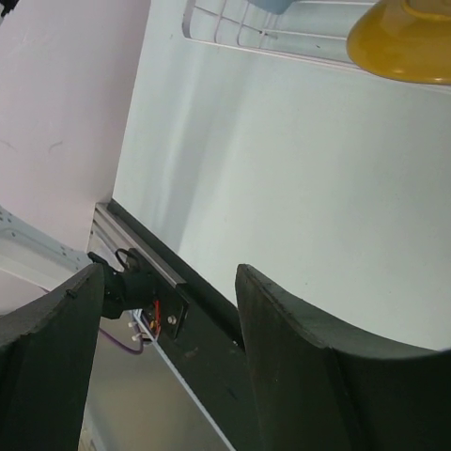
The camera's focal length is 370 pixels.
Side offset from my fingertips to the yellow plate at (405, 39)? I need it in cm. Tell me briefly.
Best guess: 12.4 centimeters right.
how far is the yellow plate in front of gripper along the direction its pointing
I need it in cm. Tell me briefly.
Roughly 11.6 centimeters.
